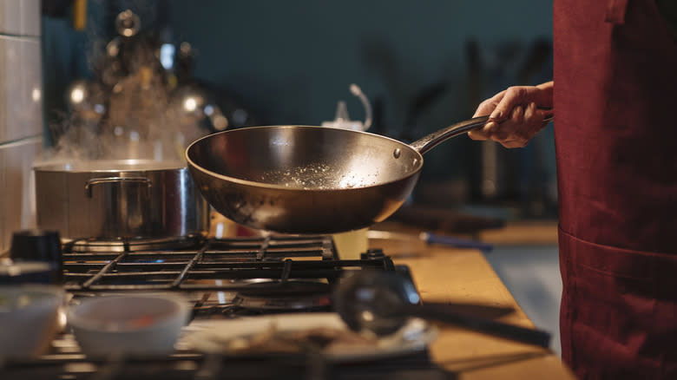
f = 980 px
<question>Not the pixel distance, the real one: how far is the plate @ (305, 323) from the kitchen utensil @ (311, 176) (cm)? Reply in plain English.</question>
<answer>The plate @ (305, 323) and the kitchen utensil @ (311, 176) are 33.2 cm apart.</answer>
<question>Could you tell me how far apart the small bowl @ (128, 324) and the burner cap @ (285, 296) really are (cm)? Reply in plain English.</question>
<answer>The distance of the small bowl @ (128, 324) from the burner cap @ (285, 296) is about 20.9 cm.</answer>
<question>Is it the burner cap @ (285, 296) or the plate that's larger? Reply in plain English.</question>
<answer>In actual size, the bigger of the plate and the burner cap @ (285, 296) is the plate.</answer>
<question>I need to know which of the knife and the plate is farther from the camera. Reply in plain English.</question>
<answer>In this photo, of the knife and the plate, the more distant one is the knife.</answer>
